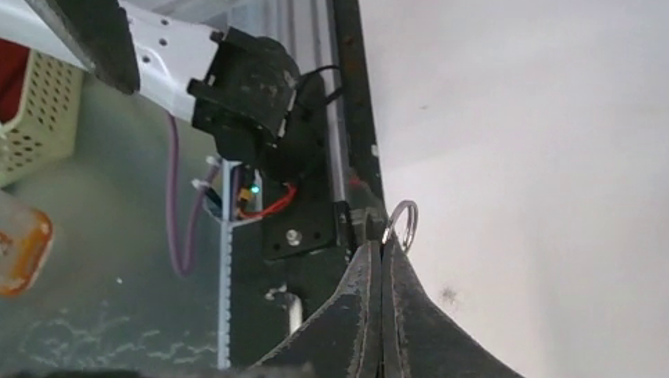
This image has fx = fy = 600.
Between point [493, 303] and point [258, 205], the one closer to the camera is point [493, 303].
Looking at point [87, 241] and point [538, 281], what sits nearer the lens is point [538, 281].
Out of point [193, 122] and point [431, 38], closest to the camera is point [193, 122].
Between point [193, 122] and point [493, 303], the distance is 27.3 cm.
